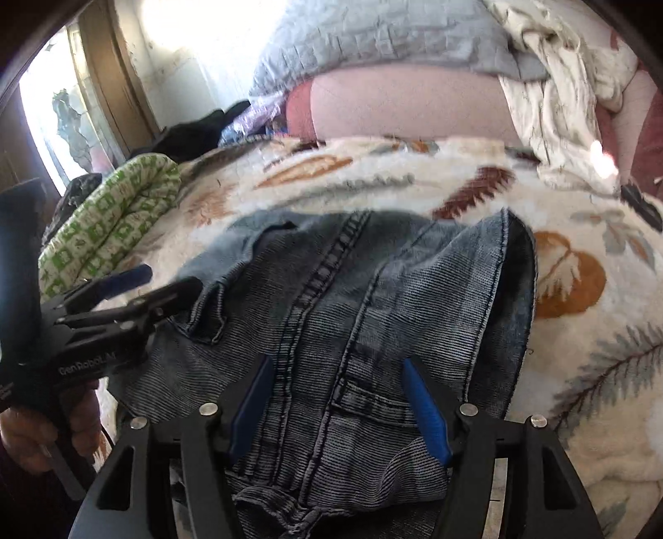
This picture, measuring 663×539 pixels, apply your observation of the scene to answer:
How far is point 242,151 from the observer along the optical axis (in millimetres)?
506

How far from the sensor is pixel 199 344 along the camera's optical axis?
12.6 centimetres

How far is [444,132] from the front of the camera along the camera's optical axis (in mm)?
383

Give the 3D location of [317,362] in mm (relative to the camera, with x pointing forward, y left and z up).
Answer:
(112, 8, -31)

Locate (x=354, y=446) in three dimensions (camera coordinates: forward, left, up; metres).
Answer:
(0.095, -0.008, -0.066)

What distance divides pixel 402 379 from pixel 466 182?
0.292 meters

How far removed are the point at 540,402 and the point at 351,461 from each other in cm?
12.6

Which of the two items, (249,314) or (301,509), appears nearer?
(301,509)

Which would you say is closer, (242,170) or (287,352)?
(287,352)

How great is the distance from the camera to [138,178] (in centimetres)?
37.8

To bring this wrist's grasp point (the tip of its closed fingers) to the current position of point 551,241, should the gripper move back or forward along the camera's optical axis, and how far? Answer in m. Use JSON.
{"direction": "forward", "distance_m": 0.060}

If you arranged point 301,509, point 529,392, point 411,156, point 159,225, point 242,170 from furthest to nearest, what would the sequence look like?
point 242,170
point 159,225
point 411,156
point 529,392
point 301,509

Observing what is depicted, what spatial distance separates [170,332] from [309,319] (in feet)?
0.297

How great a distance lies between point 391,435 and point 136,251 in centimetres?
51.2

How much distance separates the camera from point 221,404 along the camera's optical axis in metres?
0.073

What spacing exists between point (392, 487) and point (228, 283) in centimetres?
13.0

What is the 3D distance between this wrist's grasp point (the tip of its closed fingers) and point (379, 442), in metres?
0.047

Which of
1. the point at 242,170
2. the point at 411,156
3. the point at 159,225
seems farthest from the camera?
the point at 242,170

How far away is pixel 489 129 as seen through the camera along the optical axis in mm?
337

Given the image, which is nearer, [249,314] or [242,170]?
[249,314]

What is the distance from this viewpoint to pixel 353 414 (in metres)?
0.102

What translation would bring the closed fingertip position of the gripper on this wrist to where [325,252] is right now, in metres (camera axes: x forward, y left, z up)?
(0.012, 0.007, 0.059)

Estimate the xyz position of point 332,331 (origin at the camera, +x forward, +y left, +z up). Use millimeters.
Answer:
(116, 1, -18)

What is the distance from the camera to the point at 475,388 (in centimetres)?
10.3

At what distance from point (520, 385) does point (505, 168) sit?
13.13 inches

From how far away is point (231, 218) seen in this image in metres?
0.347

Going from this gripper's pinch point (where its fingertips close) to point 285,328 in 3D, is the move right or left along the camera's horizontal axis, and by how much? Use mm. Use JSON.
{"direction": "left", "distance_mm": 26}
